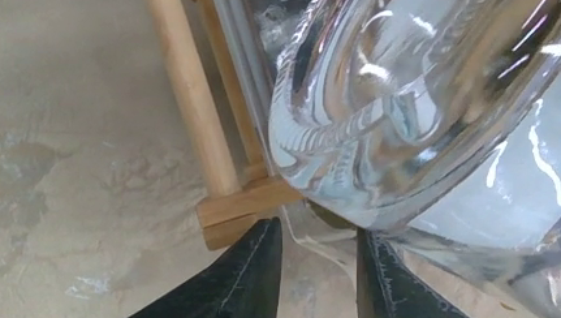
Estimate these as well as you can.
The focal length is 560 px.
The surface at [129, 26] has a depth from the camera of 0.374 meters.
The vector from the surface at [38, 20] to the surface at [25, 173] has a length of 0.089 meters.
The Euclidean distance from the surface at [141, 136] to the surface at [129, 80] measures 0.036 meters.
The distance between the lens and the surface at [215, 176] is 0.210 meters.
